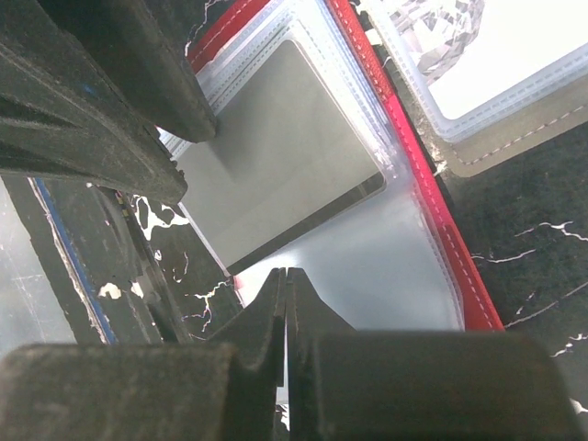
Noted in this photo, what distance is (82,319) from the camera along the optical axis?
30.4 cm

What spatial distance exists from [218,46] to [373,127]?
2.73 inches

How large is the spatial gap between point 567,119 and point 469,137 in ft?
0.075

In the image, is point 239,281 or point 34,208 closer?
point 239,281

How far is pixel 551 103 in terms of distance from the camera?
98 millimetres

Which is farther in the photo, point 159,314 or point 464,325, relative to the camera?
point 159,314

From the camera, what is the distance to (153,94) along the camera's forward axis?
13.3 centimetres

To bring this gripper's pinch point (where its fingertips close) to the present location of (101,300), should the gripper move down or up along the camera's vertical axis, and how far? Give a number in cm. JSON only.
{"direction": "down", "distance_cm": 3.9}

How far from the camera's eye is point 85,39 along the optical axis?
11.9cm

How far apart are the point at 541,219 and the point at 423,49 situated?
2.30 inches

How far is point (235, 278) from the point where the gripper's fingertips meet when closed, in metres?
0.029

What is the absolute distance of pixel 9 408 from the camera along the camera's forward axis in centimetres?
3.0

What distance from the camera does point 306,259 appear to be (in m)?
0.148

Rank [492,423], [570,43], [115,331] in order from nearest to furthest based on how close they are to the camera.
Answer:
[492,423]
[570,43]
[115,331]

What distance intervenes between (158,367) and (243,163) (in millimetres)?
119

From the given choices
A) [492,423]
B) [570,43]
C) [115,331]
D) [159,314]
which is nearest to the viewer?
[492,423]

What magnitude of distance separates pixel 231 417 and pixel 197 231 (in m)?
0.144

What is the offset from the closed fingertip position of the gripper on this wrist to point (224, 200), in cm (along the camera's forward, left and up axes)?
(0.9, 1.9, 2.7)

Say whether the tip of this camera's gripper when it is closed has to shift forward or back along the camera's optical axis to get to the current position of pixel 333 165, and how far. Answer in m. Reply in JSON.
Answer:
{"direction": "back", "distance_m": 0.021}

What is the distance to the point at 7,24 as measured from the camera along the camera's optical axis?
7.6 cm

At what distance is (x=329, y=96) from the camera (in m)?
0.121

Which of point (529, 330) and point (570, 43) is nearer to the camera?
point (570, 43)

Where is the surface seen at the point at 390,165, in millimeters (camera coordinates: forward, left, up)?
(123, -30, 17)

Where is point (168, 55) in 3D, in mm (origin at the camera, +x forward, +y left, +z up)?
(122, 38, 50)

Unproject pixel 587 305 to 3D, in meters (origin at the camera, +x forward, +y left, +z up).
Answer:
(0.112, -0.084, -0.024)

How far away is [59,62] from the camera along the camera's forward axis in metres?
0.087

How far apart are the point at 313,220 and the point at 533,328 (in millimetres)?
77
